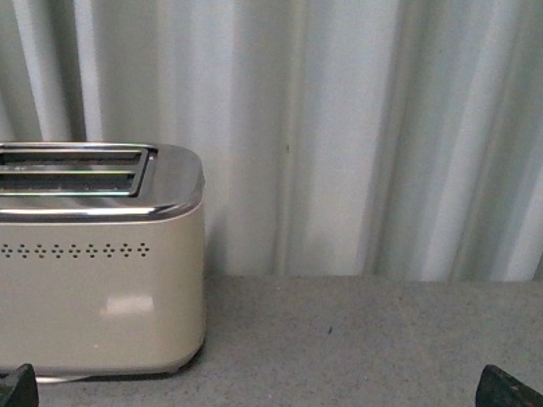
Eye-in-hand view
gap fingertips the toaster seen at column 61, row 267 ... 34 centimetres.
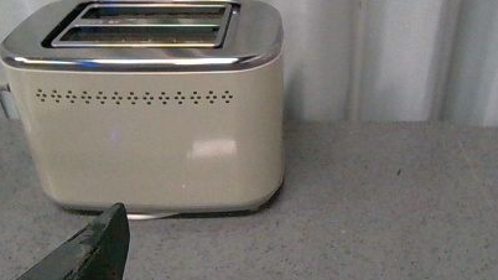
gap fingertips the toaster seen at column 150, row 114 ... 35 centimetres.
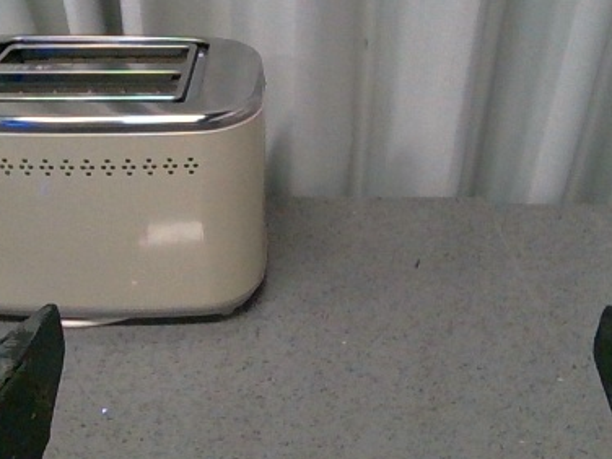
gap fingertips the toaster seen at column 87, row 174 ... 34 centimetres.
